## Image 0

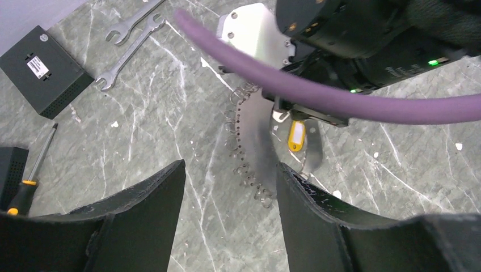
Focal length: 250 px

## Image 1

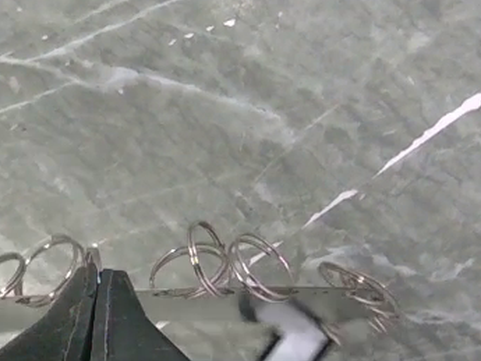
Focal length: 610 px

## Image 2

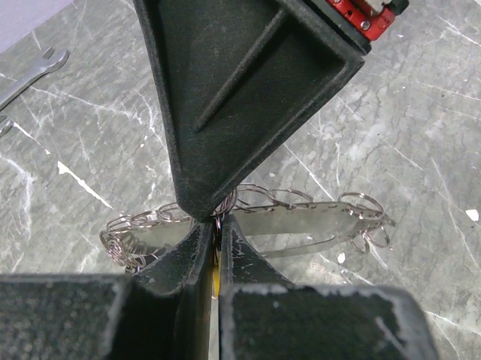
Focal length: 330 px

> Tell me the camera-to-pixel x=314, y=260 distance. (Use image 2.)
Looks like 0.253 m.
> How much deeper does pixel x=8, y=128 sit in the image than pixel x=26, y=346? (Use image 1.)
Just about 0.207 m.
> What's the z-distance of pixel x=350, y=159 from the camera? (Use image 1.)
0.290 m.
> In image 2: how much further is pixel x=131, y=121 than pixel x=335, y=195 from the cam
Estimated 0.088 m.
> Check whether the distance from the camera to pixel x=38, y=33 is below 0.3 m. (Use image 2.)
No
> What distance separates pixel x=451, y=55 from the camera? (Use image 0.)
The depth is 0.143 m.
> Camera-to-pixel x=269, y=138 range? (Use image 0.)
Its depth is about 0.358 m.
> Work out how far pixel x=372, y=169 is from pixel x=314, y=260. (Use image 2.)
Estimated: 0.098 m.
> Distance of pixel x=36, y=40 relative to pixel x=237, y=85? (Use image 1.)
Around 0.107 m.
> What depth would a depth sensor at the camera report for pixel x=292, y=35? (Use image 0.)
Around 0.138 m.
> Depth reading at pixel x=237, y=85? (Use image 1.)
Roughly 0.298 m from the viewpoint.
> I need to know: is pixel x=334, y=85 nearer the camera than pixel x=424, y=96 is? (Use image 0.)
Yes
